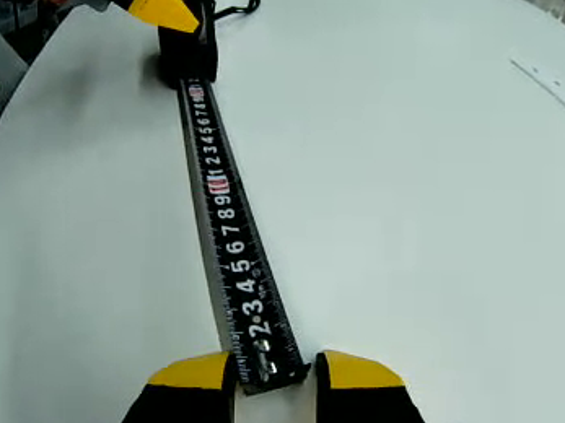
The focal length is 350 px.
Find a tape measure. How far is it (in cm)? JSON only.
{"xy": [269, 363], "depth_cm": 10.7}
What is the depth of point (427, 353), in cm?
12.2
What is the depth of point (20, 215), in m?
0.174
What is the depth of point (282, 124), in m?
0.230
